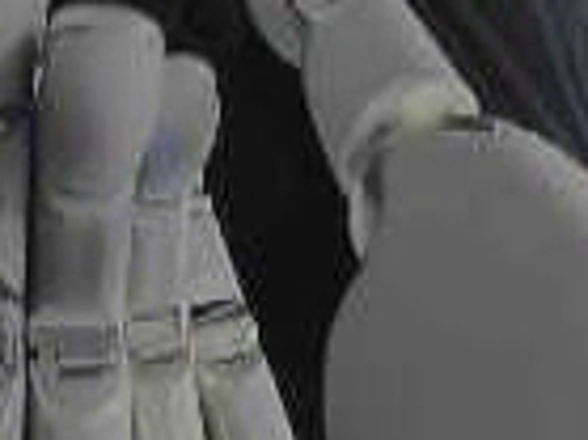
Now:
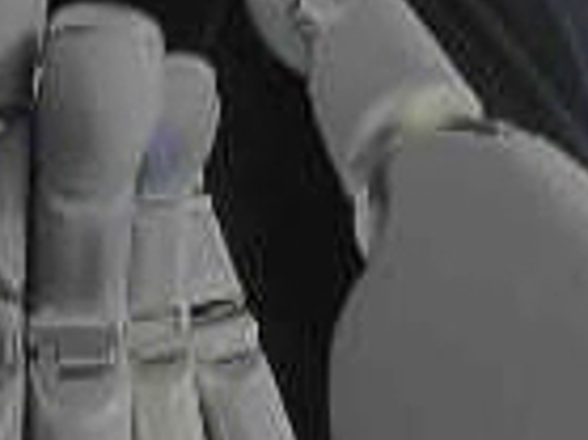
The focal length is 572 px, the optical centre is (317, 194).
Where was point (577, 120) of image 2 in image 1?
[550, 107]
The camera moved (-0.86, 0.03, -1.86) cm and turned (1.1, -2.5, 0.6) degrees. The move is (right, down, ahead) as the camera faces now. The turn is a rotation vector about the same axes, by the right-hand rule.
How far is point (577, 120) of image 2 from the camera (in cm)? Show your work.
Match in image 1: (550, 107)
Lens distortion: too large to triangulate
Estimated depth ≈ 136.7 cm
